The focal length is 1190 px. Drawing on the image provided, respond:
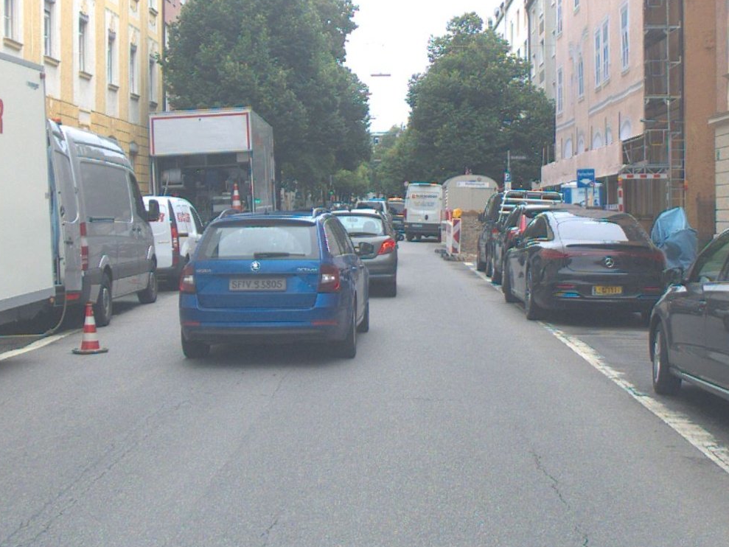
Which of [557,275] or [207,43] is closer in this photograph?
[557,275]

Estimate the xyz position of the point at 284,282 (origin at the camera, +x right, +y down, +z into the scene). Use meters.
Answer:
(-0.74, 0.08, 11.01)

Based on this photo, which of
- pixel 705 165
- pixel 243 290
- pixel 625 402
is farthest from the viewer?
pixel 705 165

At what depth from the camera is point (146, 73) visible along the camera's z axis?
4907 cm

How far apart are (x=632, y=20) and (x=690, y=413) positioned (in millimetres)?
30387

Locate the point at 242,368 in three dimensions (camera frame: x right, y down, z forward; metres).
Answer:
(-1.15, 0.85, 11.32)

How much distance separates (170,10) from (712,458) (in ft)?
164

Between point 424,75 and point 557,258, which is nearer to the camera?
point 557,258

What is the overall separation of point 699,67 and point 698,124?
5.41 feet

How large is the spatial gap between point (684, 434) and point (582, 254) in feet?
26.1

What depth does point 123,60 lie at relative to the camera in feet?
147

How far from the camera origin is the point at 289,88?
47.9m

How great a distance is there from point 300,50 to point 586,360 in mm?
36811

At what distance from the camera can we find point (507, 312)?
17809 mm

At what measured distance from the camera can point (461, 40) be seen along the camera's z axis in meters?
65.1

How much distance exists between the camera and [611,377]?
11.0 metres

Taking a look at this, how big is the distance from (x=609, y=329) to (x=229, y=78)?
31664mm

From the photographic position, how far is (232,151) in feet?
95.7

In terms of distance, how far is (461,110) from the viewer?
2413 inches

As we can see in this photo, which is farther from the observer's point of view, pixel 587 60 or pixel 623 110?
pixel 587 60

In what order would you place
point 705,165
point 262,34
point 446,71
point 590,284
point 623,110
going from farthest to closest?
point 446,71 → point 262,34 → point 623,110 → point 705,165 → point 590,284

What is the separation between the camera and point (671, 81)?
39.3m

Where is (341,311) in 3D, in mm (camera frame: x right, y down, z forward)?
(-212, 335, 11066)
